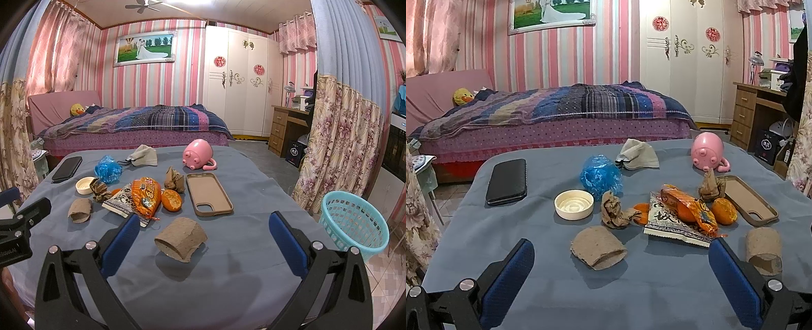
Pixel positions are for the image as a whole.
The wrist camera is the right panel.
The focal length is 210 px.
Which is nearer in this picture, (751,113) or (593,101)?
(593,101)

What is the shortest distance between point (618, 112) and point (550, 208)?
101.8cm

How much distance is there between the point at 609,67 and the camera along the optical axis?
2961 millimetres

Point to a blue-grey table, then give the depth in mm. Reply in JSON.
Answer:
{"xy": [620, 323], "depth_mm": 158}

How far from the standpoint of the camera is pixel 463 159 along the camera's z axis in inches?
50.21

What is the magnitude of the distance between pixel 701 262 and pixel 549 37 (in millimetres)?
3346

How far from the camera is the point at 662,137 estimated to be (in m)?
1.333

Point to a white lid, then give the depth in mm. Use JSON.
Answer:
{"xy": [574, 205], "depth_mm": 329}

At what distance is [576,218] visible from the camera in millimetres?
303

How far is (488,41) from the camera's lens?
2558 millimetres

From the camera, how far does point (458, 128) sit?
1213mm

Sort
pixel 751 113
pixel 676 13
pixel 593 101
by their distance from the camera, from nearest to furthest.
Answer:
pixel 593 101
pixel 751 113
pixel 676 13

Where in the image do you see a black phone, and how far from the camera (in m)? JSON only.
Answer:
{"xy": [507, 182], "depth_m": 0.385}

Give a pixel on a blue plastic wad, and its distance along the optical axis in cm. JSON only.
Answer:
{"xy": [601, 175], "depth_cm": 35.0}

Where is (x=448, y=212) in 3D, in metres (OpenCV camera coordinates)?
(-1.085, 0.291, 1.112)

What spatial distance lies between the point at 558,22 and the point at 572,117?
2332mm

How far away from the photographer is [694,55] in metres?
2.373

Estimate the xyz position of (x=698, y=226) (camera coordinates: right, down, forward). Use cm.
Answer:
(12.4, 8.5, 27.0)

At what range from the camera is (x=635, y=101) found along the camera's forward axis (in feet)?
4.294

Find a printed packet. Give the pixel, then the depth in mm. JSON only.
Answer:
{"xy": [670, 223], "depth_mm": 255}

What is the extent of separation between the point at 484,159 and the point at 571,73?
2.136m
